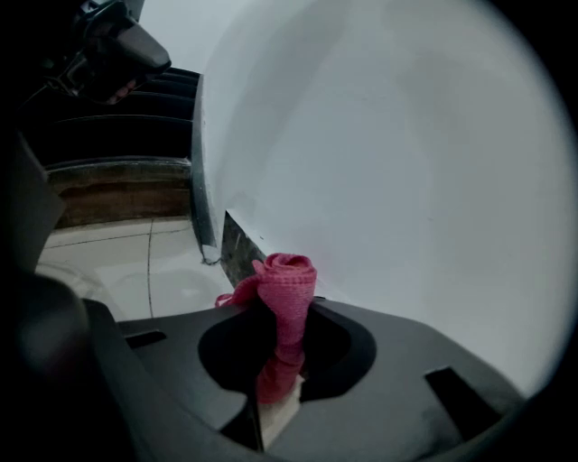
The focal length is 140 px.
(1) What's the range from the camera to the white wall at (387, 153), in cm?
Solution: 8.0 cm from the camera.
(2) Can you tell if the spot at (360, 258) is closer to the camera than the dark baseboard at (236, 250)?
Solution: Yes.
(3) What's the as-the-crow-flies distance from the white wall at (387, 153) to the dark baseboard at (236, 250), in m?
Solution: Roughly 0.221 m in a straight line.
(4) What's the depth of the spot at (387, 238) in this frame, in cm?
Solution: 8.7 cm, roughly.
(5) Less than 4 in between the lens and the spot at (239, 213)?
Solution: No.
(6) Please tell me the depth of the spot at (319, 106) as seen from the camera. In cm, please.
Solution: Somewhere near 10.9 cm.
